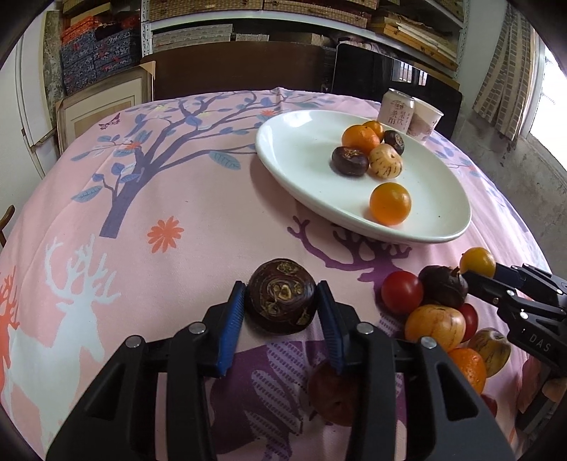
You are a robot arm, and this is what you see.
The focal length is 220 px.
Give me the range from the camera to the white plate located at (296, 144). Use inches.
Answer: 9.9 inches
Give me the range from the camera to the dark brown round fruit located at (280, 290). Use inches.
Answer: 4.2 inches
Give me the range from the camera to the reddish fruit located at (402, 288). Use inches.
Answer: 4.7 inches
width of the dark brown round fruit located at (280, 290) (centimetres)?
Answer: 3.5 centimetres
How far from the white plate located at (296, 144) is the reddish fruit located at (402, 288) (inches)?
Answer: 8.0 inches
